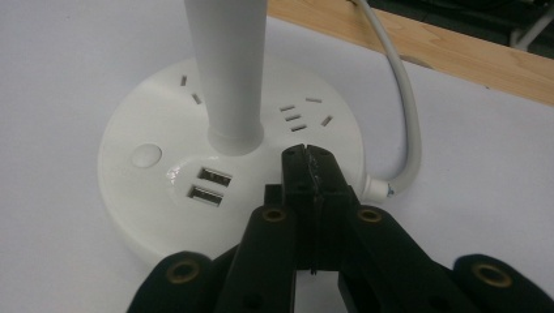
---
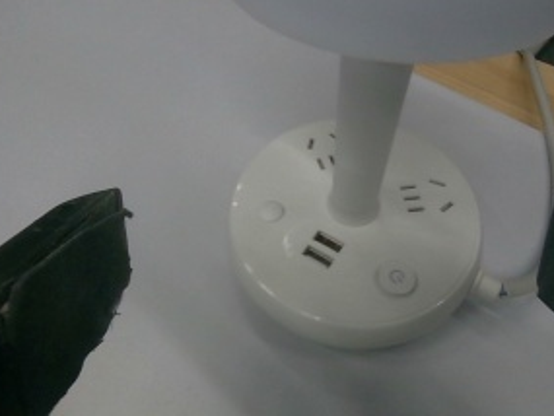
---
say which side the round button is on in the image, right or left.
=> Right
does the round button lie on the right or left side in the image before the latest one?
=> Left
